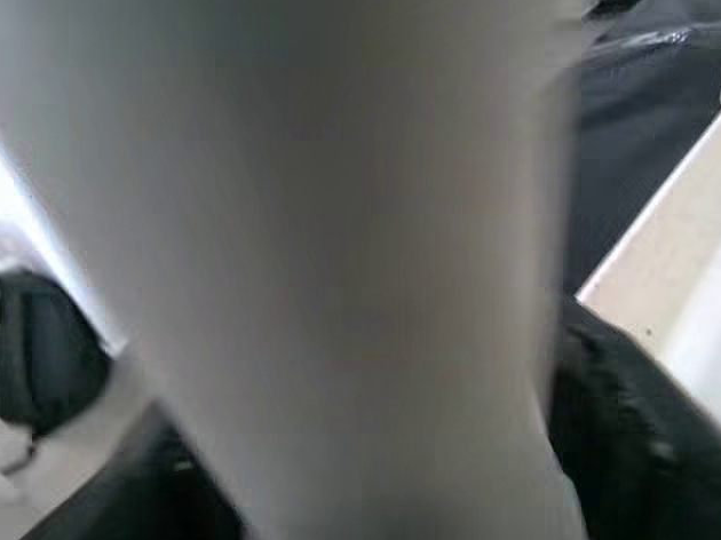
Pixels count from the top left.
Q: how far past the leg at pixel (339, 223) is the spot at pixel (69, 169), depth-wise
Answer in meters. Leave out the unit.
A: 0.028
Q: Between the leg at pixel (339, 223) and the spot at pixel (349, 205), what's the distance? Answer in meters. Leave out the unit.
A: 0.002
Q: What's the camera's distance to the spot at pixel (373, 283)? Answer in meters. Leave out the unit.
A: 0.054
